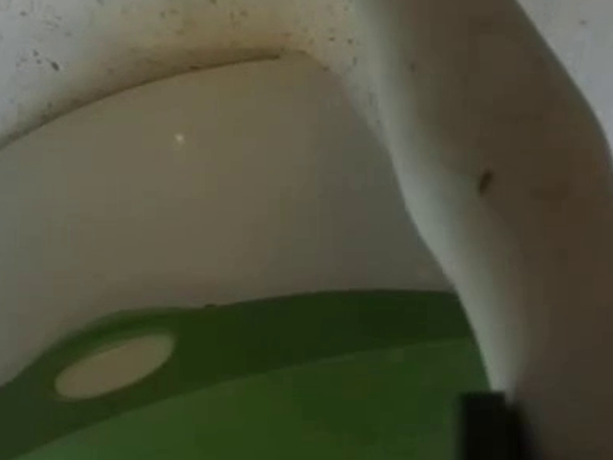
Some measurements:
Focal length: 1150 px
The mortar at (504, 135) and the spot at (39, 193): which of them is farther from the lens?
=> spot at (39, 193)
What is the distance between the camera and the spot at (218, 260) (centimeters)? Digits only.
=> 41.6
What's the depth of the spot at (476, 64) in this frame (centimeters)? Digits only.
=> 21.2
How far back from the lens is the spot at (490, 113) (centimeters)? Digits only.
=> 20.1
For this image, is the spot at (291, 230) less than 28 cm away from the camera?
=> No.
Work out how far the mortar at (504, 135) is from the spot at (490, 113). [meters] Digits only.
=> 0.007
